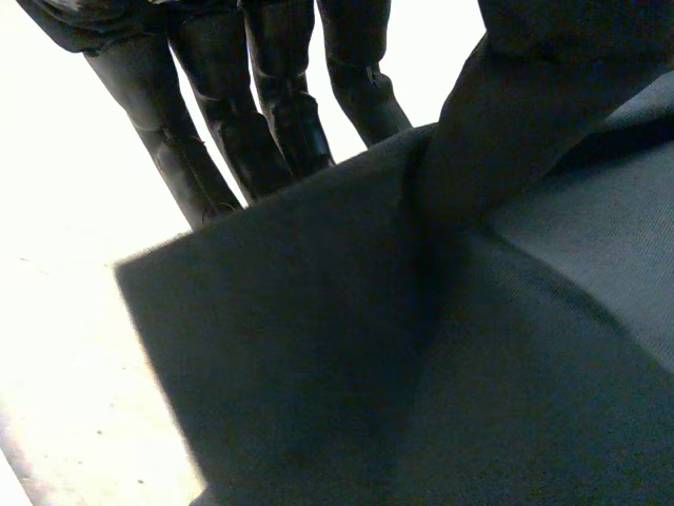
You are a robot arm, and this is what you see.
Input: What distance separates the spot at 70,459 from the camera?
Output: about 57.4 cm
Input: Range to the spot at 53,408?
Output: about 58.4 cm
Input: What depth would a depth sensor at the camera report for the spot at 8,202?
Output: about 62.2 cm
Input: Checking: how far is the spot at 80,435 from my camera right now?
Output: about 58.3 cm
